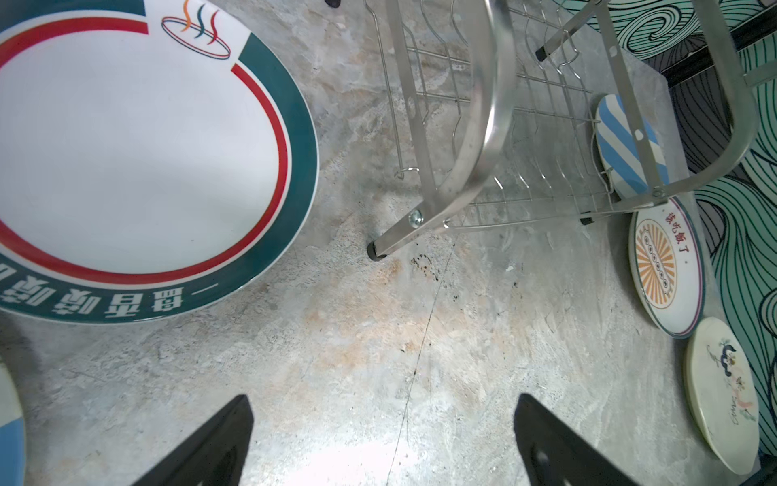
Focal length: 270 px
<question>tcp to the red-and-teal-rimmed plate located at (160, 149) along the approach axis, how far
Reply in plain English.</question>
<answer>Measured along the approach axis, the fingertips are short of the red-and-teal-rimmed plate located at (160, 149) by 4.8 in.</answer>
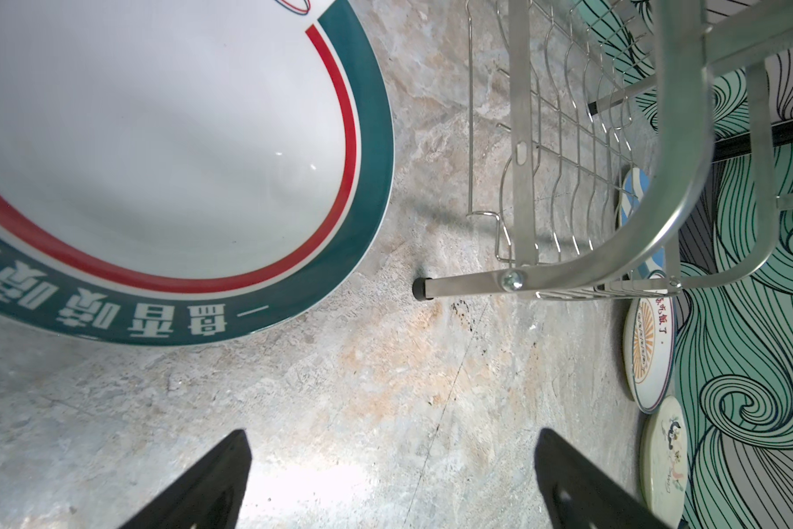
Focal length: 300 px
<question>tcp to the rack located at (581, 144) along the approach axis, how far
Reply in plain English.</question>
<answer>Measured along the approach axis, the fingertips are short of the rack located at (581, 144) by 14.0 in.</answer>
